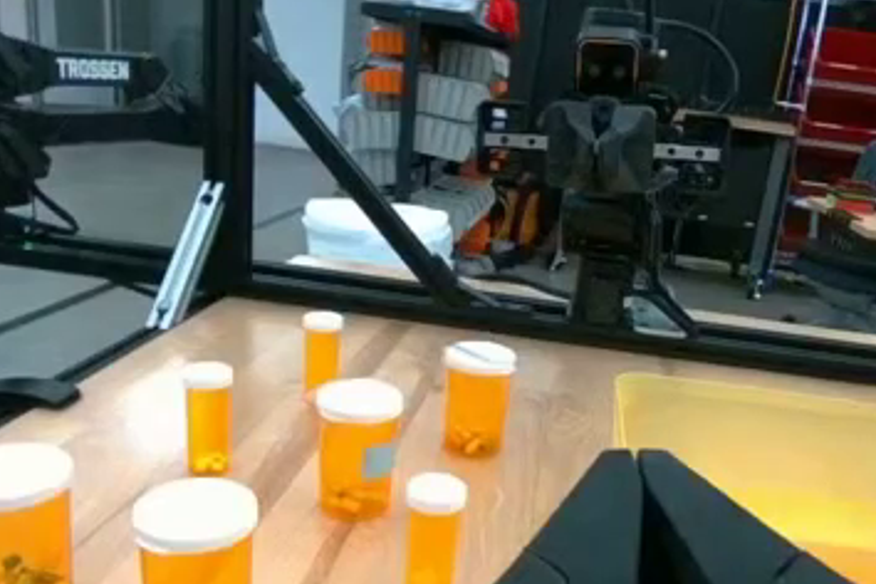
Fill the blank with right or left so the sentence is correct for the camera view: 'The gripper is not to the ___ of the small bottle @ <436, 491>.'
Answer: left
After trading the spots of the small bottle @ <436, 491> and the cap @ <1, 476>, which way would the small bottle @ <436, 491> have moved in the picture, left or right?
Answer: left
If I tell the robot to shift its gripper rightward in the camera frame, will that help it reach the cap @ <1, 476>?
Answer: no
